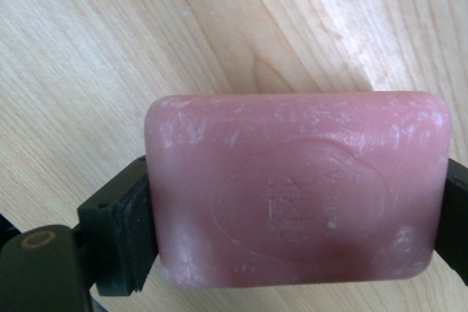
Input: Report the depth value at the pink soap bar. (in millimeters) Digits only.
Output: 65
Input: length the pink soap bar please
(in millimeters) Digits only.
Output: 72
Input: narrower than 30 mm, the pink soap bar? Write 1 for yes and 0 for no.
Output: 0
